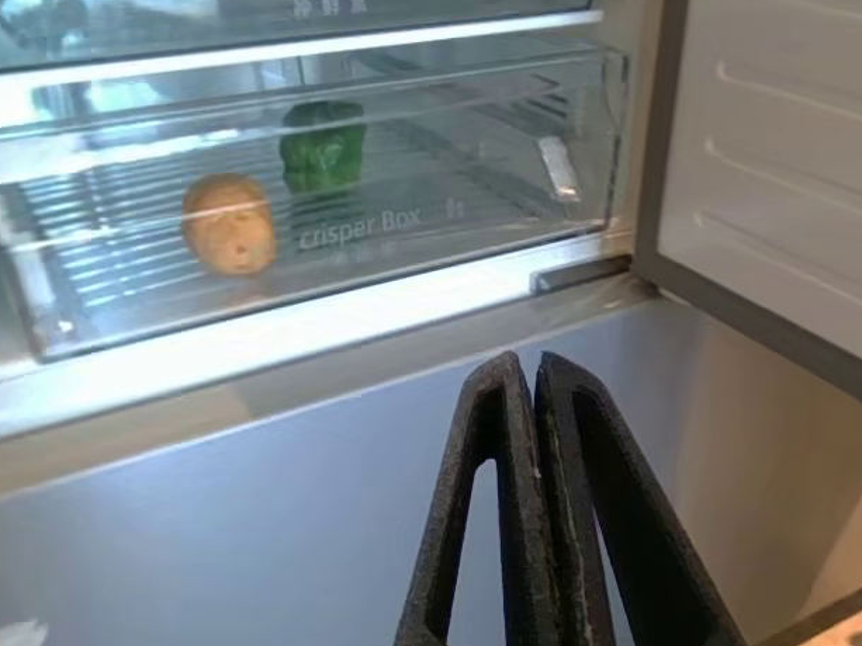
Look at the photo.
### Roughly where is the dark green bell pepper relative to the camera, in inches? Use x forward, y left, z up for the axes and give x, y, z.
25.1, 3.6, 7.1

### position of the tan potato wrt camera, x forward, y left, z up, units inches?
24.5, 6.0, 4.9

